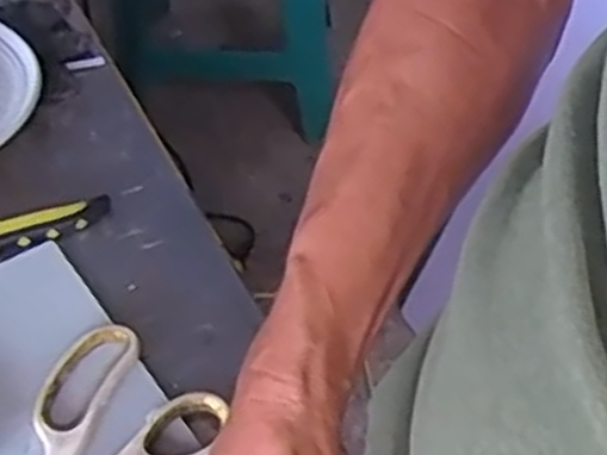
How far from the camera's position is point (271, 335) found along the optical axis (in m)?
0.351

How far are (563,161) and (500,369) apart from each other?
0.213ft

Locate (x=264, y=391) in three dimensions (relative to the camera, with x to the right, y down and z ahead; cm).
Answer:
(-1.3, 5.7, 33.6)

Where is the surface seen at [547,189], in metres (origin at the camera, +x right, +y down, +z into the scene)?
(0.071, -0.011, 0.272)

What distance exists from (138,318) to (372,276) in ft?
0.736

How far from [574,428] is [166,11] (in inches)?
69.97

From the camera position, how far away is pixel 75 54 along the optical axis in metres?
0.700

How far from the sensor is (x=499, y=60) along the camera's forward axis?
397mm

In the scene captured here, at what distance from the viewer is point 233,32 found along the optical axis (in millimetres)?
2059

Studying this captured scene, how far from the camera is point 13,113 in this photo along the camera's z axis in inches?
25.01

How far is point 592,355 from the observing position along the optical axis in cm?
22.8

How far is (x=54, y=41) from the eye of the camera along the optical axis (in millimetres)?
710

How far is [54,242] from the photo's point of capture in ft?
1.929

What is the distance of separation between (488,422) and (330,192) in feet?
0.432

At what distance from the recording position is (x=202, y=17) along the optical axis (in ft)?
6.541

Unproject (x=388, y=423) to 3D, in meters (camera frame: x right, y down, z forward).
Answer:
(0.037, 0.086, 0.415)

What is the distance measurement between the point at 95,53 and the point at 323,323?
42.3cm
